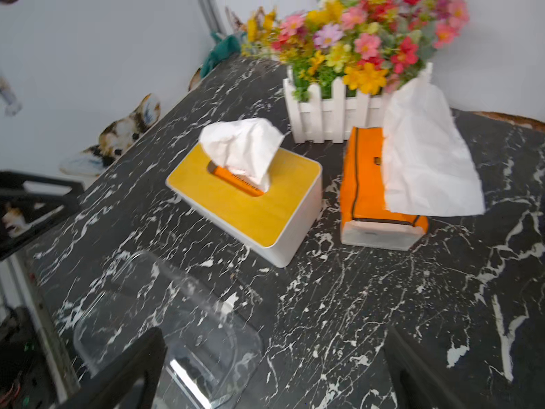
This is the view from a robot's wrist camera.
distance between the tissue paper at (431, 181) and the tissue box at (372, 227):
7.8cm
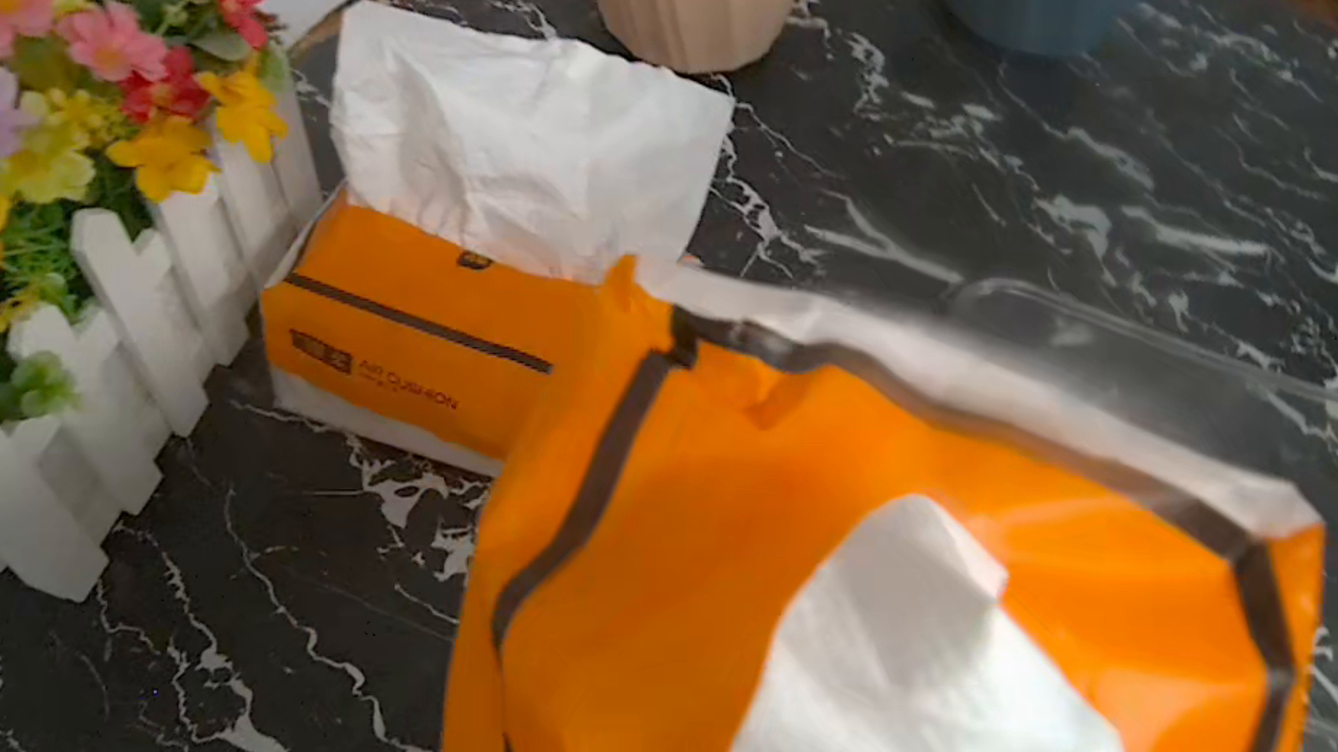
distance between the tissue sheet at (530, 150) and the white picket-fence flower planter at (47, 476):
19.6cm
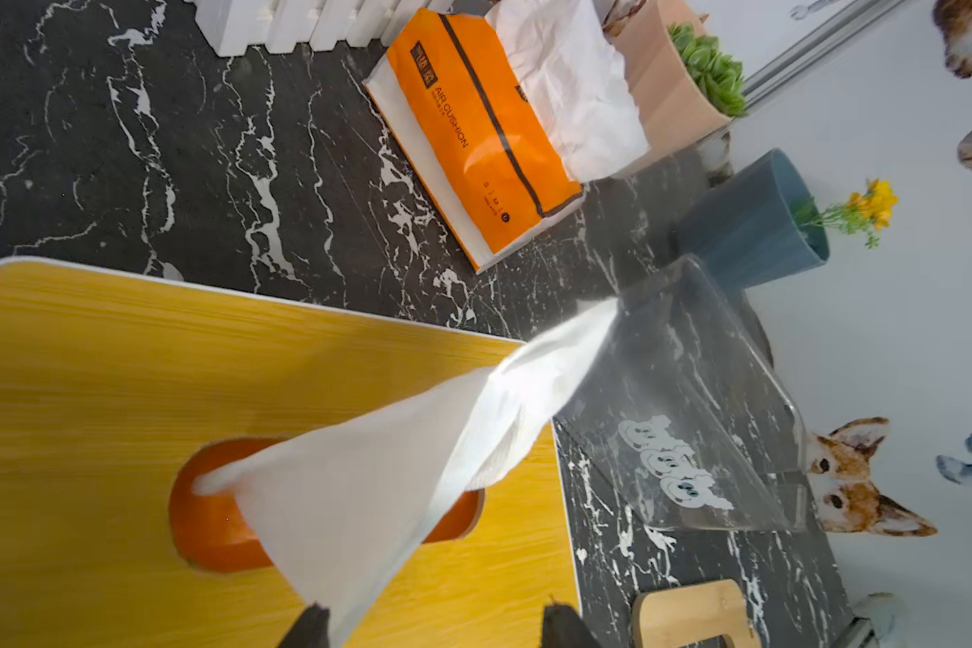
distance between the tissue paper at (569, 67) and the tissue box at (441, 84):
8.6cm
